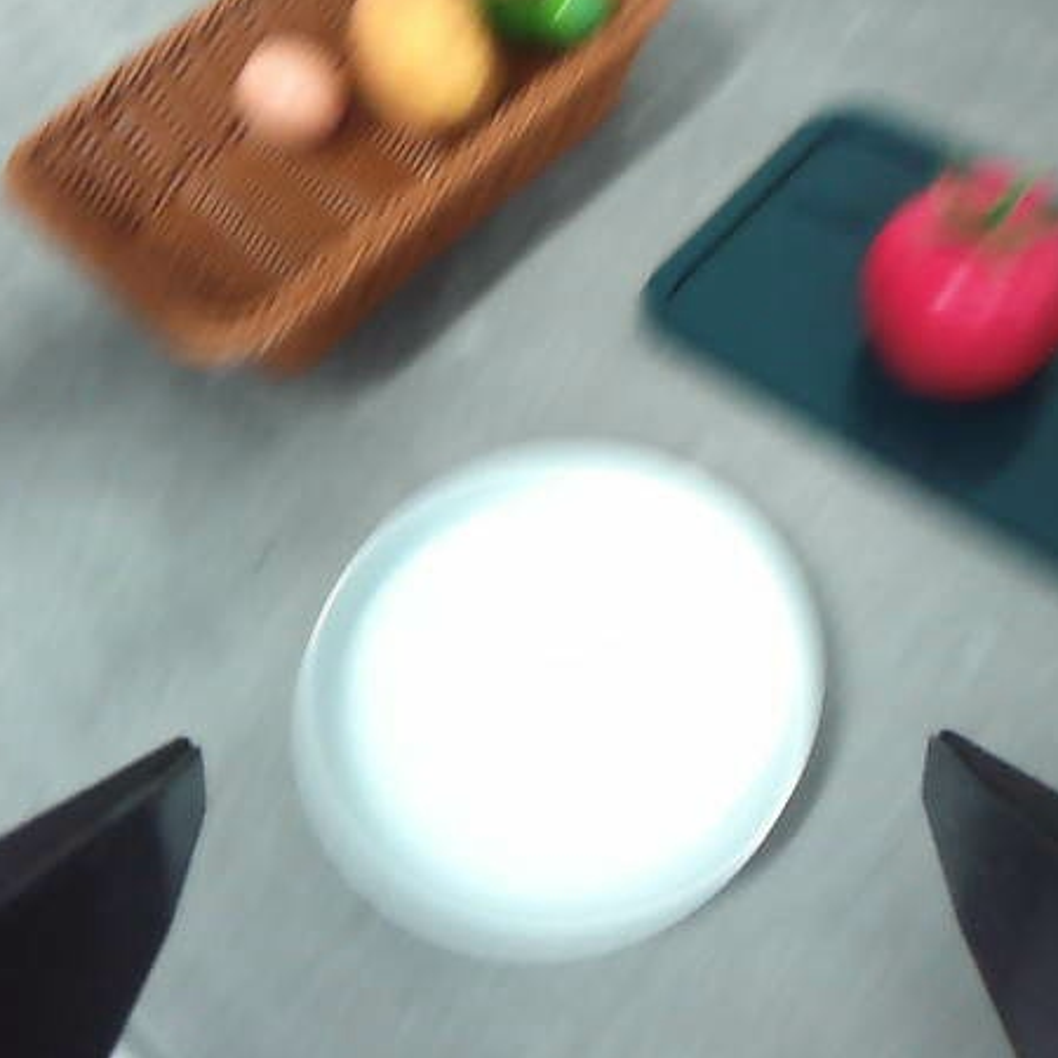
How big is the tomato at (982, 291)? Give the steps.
Physical size ≈ 7.8 cm
Edges: (899, 208), (1050, 359)
Size in the image = √((1050 - 899)² + (359 - 208)²) = 214 px
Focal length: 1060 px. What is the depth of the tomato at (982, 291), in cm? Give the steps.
Distance = focal length × physical size / size in the image = 1060 × 7.8 / 214 = 38.6 cm
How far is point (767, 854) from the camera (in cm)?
35.6
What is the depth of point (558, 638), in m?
0.400
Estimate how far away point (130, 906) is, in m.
0.105
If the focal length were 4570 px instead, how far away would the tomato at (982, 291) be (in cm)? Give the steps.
Distance = focal length × physical size / size in the image = 4570 × 7.8 / 214 = 166.6 cm
